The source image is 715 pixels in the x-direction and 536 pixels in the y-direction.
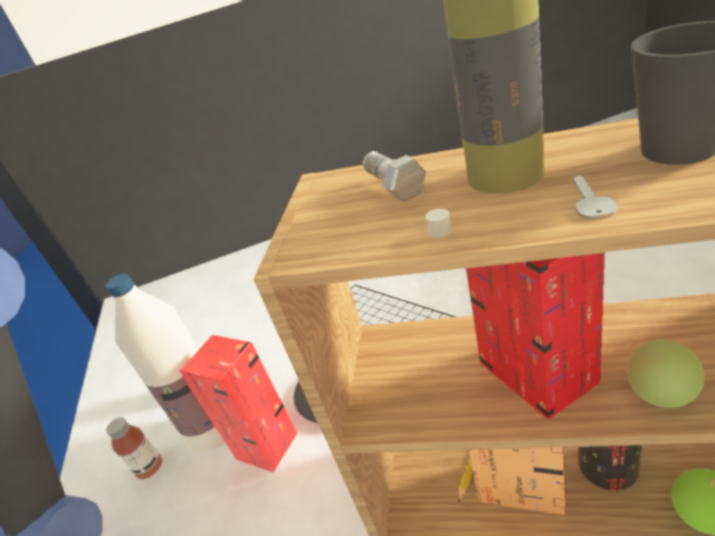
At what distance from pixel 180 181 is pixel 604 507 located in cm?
102.2

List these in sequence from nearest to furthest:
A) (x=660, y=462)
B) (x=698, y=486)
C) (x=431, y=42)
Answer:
(x=698, y=486)
(x=660, y=462)
(x=431, y=42)

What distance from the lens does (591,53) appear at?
1.295 m

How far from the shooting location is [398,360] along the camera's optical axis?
1.862 ft

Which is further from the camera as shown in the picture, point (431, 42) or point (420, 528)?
point (431, 42)

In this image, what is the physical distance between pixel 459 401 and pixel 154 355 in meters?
0.420

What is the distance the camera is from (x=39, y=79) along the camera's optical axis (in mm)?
1009

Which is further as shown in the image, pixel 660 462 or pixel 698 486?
pixel 660 462

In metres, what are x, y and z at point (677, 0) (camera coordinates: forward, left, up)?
(1.184, -0.733, 0.613)

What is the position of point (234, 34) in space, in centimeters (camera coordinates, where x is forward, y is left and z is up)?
(106.0, 25.3, 48.0)

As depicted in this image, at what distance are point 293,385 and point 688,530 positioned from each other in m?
0.574

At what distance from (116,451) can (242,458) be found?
0.184 m

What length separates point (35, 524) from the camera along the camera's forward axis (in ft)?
1.792

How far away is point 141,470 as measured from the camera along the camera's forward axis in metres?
0.787

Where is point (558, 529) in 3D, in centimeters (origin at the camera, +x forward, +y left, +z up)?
(58.3, -22.6, -29.5)

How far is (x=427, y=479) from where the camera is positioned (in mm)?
671

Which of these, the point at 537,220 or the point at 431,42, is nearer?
the point at 537,220

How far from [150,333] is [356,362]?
29.4cm

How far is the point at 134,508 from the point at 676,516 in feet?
2.323

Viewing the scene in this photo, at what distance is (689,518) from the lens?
0.530 meters

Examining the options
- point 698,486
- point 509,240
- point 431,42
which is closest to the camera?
point 509,240

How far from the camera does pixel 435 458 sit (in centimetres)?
69.2

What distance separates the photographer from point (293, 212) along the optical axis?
45.4cm
